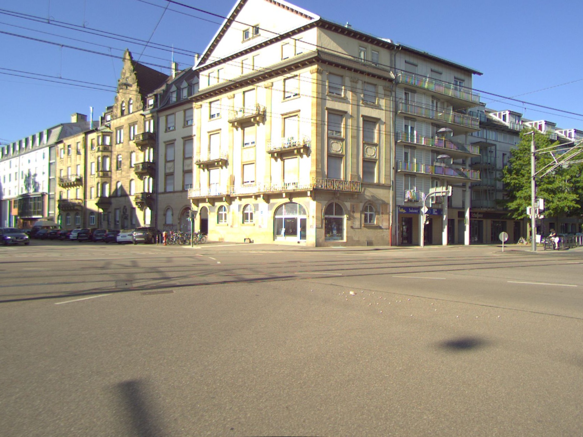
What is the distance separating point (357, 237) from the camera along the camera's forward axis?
3266 cm

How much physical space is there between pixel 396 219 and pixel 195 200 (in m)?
22.6

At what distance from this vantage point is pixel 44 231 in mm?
48043

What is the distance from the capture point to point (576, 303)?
21.9 ft

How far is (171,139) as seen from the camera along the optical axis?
4235cm

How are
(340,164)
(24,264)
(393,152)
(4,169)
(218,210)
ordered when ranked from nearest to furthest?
(24,264) < (340,164) < (393,152) < (218,210) < (4,169)

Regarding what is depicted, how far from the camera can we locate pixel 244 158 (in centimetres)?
3515

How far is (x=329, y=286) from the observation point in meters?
8.11

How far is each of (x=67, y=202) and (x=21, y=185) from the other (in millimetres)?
25462

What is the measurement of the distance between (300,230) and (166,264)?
23.4m

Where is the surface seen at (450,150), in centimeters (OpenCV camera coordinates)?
(1763, -724, 4017)

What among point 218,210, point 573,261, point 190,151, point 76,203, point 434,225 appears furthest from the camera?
point 76,203

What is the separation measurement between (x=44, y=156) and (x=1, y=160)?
937 inches

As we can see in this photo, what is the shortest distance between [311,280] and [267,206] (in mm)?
24627

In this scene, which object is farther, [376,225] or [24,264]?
[376,225]

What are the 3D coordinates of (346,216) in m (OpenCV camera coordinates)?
(4.87, -0.20, 31.99)

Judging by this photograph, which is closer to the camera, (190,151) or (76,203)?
(190,151)

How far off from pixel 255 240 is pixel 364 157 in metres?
12.6

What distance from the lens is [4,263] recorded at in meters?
12.0

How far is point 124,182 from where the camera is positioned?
1894 inches

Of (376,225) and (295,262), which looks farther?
(376,225)

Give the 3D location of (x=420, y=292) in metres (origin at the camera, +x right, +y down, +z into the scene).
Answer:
(2.70, 1.49, 7.54)

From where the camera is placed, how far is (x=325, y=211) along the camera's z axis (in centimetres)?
3123
